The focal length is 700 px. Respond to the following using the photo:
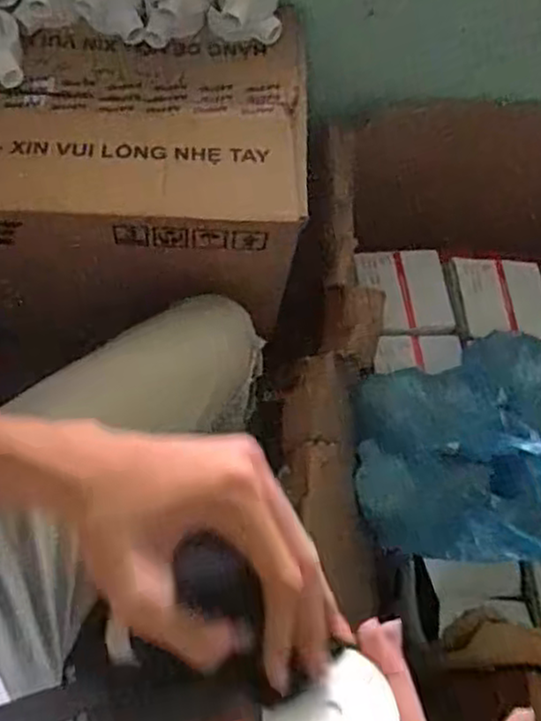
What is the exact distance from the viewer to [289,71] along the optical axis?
2.344 ft

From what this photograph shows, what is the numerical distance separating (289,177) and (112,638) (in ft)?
1.452

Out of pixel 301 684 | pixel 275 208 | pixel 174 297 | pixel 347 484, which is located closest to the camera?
pixel 301 684

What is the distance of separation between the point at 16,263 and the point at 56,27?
25.2cm

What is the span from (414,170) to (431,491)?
419mm

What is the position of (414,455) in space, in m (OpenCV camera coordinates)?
(0.155, 0.101, 0.803)

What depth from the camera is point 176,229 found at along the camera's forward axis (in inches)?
25.59

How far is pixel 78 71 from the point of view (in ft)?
2.283

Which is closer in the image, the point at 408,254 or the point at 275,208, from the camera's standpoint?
the point at 275,208

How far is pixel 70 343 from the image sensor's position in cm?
73.7

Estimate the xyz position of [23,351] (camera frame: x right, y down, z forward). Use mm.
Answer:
(-265, -12, 735)

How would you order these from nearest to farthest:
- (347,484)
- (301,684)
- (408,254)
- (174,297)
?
(301,684)
(174,297)
(347,484)
(408,254)

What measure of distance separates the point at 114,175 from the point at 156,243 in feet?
0.248

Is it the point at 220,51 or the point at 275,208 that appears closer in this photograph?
the point at 275,208

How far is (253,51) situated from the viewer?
2.402ft

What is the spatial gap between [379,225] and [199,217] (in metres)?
0.396

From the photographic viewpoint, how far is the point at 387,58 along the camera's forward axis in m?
0.827

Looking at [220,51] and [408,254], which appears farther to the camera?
[408,254]

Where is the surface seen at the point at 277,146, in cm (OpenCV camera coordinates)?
(0.5, -21.1, 67.2)

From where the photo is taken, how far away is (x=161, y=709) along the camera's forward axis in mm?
571

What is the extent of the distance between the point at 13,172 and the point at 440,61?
521 millimetres

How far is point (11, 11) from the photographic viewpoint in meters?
0.670

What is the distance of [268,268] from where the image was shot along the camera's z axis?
0.695 m
